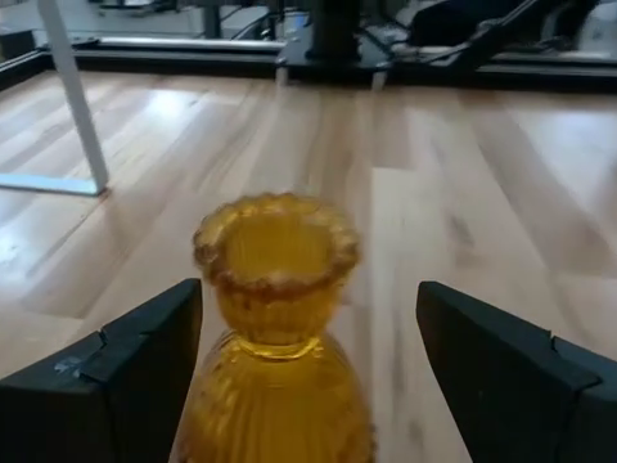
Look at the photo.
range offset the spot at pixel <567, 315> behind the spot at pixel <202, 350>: 2.9 centimetres.
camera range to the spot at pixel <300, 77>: 48.4 centimetres.
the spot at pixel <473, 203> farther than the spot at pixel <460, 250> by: 3.9 centimetres.
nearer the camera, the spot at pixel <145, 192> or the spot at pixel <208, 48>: The spot at pixel <145, 192>.
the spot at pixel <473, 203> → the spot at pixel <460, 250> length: 5.4 centimetres.
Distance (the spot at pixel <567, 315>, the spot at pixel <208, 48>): 49.9 centimetres.
